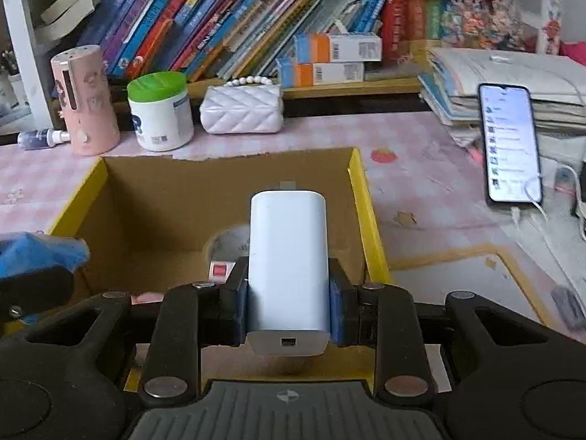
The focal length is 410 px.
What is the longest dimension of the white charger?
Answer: Roughly 5.2 cm.
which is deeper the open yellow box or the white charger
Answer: The open yellow box is further.
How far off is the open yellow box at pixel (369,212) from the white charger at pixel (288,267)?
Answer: Estimated: 17.0 cm.
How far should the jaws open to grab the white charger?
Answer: 2.3 cm or so.
